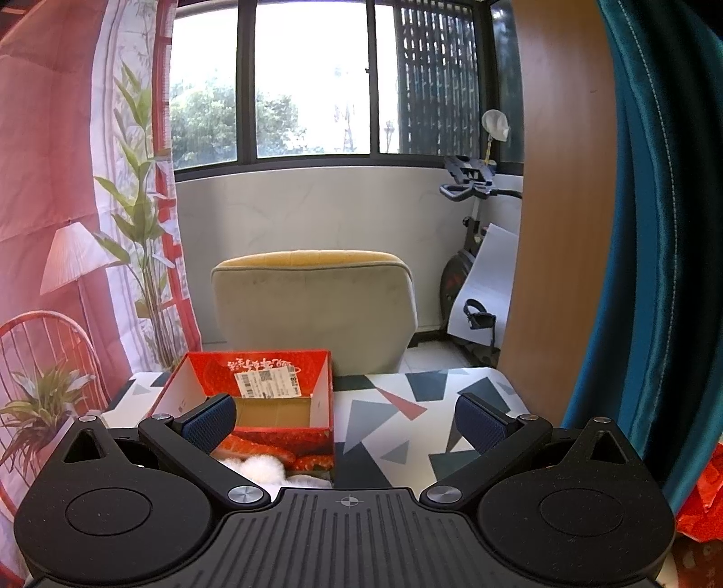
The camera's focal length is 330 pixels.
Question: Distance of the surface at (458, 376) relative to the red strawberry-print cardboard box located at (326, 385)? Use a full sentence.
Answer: The real-world distance between the red strawberry-print cardboard box located at (326, 385) and the surface at (458, 376) is approximately 37 cm.

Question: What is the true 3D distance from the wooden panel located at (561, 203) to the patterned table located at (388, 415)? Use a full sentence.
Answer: In the real scene, the wooden panel located at (561, 203) and the patterned table located at (388, 415) are separated by 55 cm, point to point.

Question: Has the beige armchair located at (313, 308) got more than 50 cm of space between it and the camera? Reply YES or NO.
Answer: YES

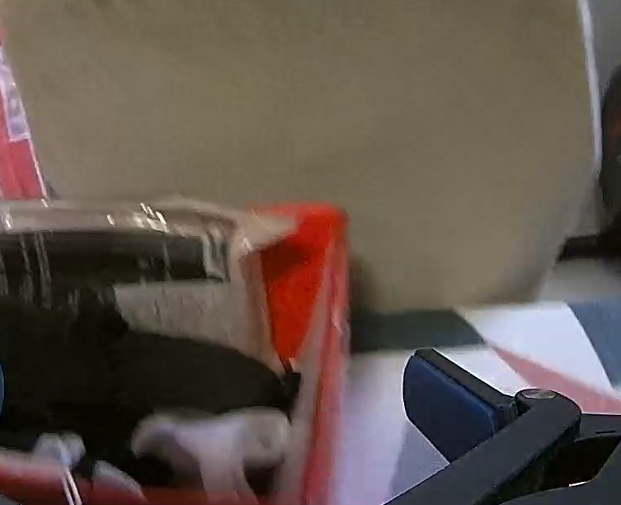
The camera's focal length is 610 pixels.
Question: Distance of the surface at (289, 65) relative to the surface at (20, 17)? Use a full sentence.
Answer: The real-world distance between the surface at (20, 17) and the surface at (289, 65) is approximately 19 cm.

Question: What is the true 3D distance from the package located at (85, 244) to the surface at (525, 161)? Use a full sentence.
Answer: In the real scene, the package located at (85, 244) and the surface at (525, 161) are separated by 31 cm, point to point.

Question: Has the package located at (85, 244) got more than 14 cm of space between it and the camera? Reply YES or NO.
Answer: YES

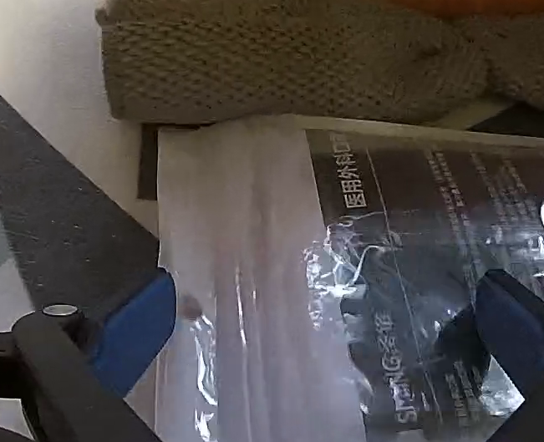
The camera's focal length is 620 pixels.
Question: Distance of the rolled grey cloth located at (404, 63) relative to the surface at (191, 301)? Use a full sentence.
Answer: The real-world distance between the surface at (191, 301) and the rolled grey cloth located at (404, 63) is approximately 11 cm.

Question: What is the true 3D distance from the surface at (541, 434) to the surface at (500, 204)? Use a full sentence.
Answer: In the real scene, the surface at (541, 434) and the surface at (500, 204) are separated by 15 cm, point to point.

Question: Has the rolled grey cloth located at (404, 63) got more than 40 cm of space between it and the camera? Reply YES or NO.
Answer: NO

